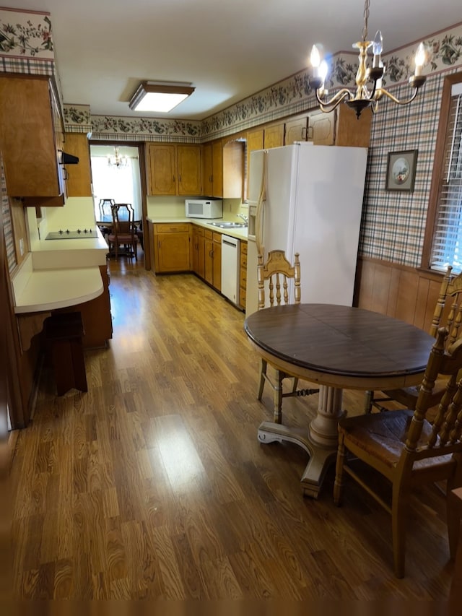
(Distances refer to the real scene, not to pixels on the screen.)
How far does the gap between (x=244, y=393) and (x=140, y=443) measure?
0.90m

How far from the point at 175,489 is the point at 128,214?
9303 mm

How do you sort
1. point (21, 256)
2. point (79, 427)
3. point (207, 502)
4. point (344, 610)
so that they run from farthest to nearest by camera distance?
point (21, 256) > point (79, 427) > point (207, 502) > point (344, 610)

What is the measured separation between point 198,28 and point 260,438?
2730 millimetres

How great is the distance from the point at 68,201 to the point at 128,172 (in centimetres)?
528

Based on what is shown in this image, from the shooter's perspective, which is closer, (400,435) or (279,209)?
(400,435)

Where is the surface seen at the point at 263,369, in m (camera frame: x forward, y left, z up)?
(2.90, -0.23, -0.43)

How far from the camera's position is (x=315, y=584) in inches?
61.5

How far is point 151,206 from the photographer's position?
23.9 ft

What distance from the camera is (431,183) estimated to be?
3.00 meters

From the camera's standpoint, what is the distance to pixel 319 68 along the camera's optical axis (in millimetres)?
1820

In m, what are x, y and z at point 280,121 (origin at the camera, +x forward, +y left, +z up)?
(4.24, -0.51, 1.93)

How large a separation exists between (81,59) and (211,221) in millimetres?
3460

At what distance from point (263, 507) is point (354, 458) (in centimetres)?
55

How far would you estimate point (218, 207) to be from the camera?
709cm

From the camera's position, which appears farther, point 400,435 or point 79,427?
point 79,427

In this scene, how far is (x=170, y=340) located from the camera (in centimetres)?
408

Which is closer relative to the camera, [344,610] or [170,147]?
[344,610]

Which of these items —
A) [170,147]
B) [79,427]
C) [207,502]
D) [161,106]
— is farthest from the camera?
[170,147]

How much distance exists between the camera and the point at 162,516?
6.21 feet

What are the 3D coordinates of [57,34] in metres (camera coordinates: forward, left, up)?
(2.92, 1.24, 1.95)

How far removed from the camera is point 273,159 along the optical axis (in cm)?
356

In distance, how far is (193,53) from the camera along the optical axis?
3.30 m
